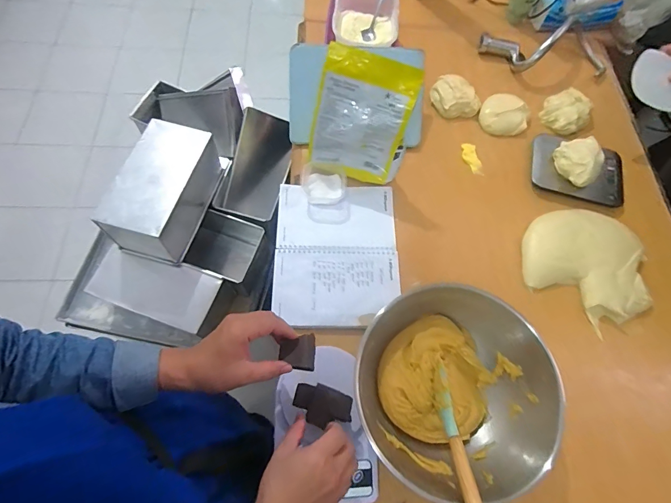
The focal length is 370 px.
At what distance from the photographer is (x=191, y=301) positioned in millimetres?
732

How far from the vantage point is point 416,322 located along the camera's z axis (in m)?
0.560

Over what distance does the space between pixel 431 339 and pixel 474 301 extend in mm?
85

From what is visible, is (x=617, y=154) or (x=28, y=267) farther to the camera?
(x=28, y=267)

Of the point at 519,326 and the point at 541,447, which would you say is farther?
the point at 519,326

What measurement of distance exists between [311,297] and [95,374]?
31.4 centimetres

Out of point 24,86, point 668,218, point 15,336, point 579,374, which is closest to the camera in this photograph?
point 15,336

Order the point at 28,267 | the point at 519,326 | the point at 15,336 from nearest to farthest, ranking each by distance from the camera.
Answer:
the point at 15,336
the point at 519,326
the point at 28,267

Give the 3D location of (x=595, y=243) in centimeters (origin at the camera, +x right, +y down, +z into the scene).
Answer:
(44.4, -1.3, 63.5)

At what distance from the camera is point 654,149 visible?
0.919 metres

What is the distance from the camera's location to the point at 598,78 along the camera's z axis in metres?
0.853

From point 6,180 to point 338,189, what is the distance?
59.84 inches

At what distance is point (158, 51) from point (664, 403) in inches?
86.53

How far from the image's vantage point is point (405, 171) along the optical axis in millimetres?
813

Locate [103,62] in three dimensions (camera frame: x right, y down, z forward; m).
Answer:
(-1.057, -0.861, 1.691)

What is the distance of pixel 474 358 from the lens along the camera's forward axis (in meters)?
0.561

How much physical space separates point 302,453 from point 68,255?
4.529 ft

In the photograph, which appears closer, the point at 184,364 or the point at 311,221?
the point at 184,364

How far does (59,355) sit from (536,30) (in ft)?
3.693

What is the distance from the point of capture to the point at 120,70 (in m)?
1.682

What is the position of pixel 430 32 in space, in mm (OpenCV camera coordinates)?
(220, -507, 861)

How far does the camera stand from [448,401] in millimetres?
495

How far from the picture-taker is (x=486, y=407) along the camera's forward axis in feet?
1.804
